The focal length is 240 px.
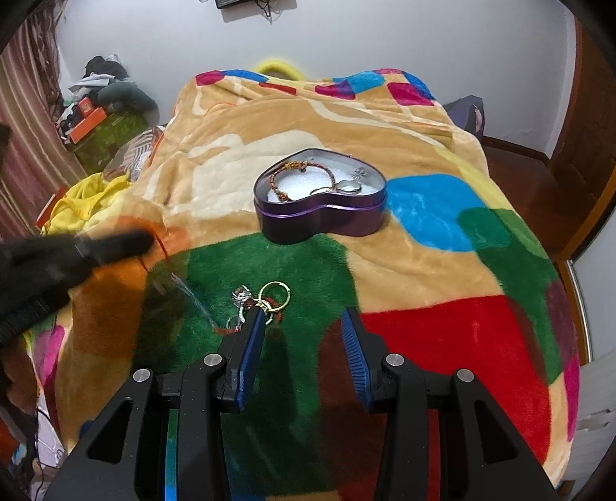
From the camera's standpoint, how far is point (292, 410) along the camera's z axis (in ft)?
0.338

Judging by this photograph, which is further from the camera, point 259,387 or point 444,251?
point 444,251

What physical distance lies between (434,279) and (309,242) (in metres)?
0.090

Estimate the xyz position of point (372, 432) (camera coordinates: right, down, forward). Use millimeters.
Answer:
(33, 89, 91)

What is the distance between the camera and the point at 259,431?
0.312 feet

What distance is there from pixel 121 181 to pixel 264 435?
687mm

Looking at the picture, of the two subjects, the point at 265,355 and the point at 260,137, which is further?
the point at 260,137

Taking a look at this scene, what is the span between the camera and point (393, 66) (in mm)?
993

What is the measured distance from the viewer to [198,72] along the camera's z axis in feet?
3.578

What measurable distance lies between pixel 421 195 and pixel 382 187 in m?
0.059

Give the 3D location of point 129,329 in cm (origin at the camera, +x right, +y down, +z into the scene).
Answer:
(-12.2, 5.4, 12.7)

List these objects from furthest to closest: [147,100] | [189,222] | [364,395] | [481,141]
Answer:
[147,100]
[481,141]
[189,222]
[364,395]

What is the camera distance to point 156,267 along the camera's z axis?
0.545 ft

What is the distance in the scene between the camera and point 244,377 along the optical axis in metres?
0.071

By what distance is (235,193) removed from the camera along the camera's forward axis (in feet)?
0.773

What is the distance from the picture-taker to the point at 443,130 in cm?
35.8

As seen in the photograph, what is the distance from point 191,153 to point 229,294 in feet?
0.849

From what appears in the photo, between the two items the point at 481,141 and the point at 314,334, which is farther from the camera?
the point at 481,141

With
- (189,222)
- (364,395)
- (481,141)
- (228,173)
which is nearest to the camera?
(364,395)

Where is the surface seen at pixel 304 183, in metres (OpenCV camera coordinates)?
(-0.003, -0.057, 0.199)

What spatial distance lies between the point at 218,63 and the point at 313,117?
1318 millimetres

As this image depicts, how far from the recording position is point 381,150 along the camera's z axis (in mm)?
247

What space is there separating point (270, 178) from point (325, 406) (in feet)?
0.552
